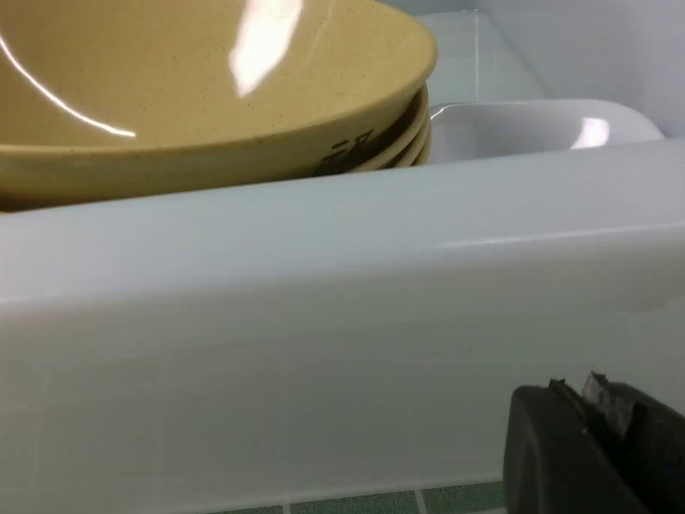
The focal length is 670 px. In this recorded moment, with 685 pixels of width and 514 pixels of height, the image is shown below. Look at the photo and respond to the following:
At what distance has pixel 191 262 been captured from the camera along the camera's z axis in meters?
0.126

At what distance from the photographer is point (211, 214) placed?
0.135 meters

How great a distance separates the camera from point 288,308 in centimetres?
13.1

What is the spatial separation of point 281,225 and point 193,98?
0.209 metres

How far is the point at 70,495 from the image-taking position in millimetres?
197

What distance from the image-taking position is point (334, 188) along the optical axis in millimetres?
139

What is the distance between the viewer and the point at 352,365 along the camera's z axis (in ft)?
0.505

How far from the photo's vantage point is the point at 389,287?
0.129 m

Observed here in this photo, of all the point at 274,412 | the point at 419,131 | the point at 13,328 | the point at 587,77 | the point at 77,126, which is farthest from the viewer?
the point at 587,77

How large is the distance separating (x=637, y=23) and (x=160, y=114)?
0.253m

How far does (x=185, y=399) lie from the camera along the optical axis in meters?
0.159

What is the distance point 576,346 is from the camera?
0.156m

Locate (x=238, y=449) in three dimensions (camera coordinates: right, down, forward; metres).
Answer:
(-0.029, 0.054, 0.187)

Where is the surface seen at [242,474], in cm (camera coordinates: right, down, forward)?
(-3.0, 6.6, 20.1)

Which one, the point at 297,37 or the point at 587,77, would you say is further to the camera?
the point at 587,77

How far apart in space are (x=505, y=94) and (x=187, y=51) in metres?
0.245

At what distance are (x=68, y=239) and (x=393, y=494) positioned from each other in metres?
0.153

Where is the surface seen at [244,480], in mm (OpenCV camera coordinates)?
(-30, 69, 206)

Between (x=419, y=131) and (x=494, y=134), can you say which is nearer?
(x=419, y=131)

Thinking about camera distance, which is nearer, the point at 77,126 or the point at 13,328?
the point at 13,328

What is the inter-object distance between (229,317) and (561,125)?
9.95 inches

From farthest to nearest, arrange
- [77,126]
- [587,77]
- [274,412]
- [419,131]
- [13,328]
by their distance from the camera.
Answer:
[587,77], [77,126], [419,131], [274,412], [13,328]

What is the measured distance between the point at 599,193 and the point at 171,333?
0.088m
